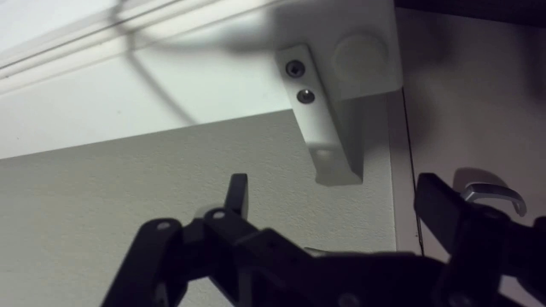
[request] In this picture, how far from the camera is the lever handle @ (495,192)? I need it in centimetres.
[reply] 54.3 cm
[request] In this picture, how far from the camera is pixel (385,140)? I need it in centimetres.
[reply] 70.6 cm
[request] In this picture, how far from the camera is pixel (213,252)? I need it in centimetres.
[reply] 11.6 cm
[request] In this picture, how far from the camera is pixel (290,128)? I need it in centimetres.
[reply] 70.3 cm
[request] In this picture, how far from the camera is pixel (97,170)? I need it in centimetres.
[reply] 58.7 cm
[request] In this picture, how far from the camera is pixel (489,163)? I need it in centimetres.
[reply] 68.2 cm
